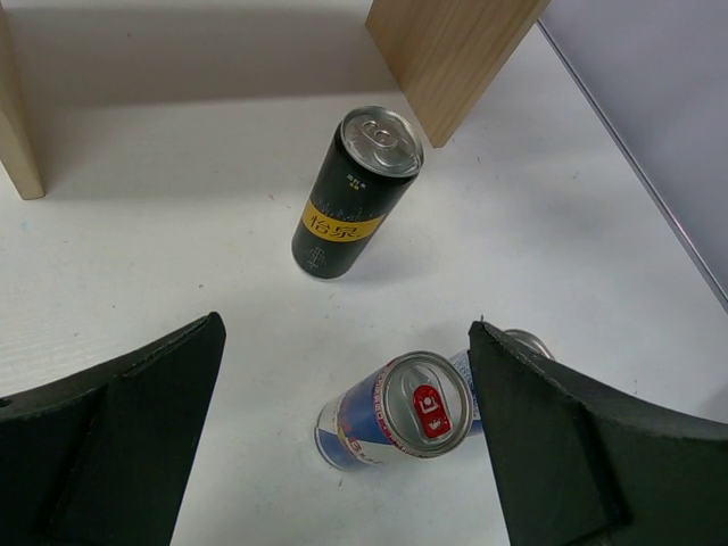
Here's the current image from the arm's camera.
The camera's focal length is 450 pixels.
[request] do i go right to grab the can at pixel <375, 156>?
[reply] Yes.
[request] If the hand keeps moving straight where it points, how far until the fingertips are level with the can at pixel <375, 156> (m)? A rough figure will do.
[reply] Roughly 0.14 m.
